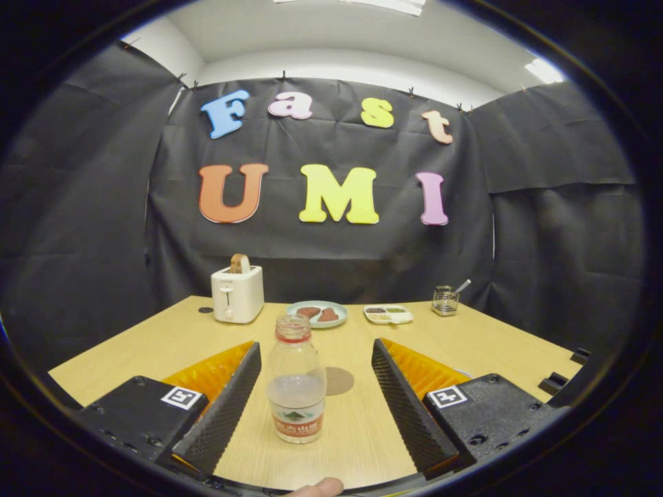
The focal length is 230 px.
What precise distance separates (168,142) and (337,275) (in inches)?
45.17

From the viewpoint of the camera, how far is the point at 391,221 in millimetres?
987

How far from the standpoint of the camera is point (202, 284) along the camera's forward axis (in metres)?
0.869

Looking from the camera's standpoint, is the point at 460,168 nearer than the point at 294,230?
No

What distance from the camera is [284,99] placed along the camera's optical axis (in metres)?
0.937

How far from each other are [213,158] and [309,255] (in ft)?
2.294

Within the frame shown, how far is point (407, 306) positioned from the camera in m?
0.832

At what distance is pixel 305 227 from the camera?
36.44 inches

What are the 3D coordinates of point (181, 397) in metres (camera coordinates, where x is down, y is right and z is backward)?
(0.067, -0.057, -0.054)

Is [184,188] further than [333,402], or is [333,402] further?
[184,188]

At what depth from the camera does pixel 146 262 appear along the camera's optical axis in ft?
2.607

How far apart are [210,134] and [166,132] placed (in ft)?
0.916

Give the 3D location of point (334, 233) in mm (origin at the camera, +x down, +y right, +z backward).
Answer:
(-71, 14, -942)

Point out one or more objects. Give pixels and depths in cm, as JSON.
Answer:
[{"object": "bottle", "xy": [296, 380], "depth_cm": 15.9}, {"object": "table", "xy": [157, 346], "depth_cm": 36.8}]

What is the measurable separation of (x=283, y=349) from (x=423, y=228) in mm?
993

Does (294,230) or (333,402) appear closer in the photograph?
(333,402)

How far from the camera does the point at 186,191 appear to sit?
2.801ft

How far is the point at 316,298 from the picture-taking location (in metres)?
0.923
